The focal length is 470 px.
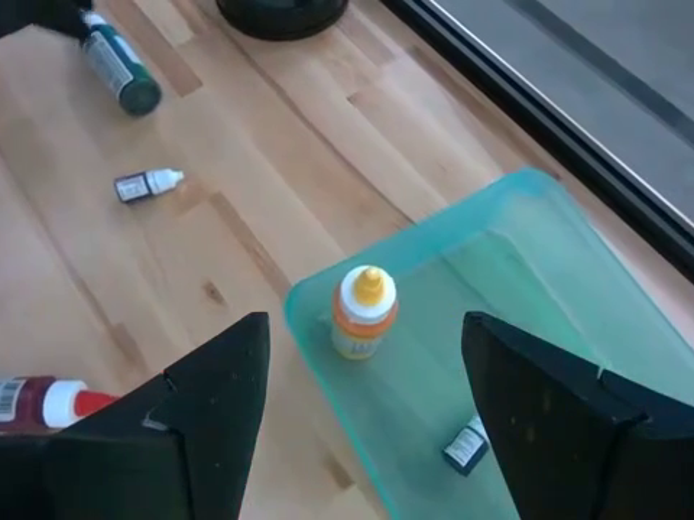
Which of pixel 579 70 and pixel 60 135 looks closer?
pixel 60 135

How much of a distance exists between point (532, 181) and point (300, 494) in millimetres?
285

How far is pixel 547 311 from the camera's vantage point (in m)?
0.33

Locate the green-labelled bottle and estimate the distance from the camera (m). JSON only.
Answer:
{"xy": [117, 65], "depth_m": 0.362}

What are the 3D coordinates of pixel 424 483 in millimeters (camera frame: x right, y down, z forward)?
(47, 137, 288)

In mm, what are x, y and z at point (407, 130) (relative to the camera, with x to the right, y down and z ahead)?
(49, -107, 391)

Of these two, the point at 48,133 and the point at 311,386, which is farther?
the point at 48,133

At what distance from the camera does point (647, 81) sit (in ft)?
5.30

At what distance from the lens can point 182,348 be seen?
0.31m

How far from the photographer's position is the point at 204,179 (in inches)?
14.36

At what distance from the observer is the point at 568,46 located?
1668 millimetres

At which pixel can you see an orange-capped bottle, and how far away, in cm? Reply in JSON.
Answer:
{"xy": [363, 311], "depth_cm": 22.8}

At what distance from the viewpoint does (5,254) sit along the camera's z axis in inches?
13.14

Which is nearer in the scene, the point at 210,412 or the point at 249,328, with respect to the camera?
the point at 210,412

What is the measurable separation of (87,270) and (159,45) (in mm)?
220

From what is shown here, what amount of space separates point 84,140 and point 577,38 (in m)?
1.81

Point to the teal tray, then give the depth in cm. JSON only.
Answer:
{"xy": [551, 275], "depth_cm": 34.5}

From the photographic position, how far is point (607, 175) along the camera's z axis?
1.193 feet

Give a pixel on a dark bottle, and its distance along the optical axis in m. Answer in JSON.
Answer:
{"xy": [466, 445], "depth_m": 0.280}

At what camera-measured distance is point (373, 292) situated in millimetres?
224

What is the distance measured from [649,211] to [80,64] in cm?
48.3
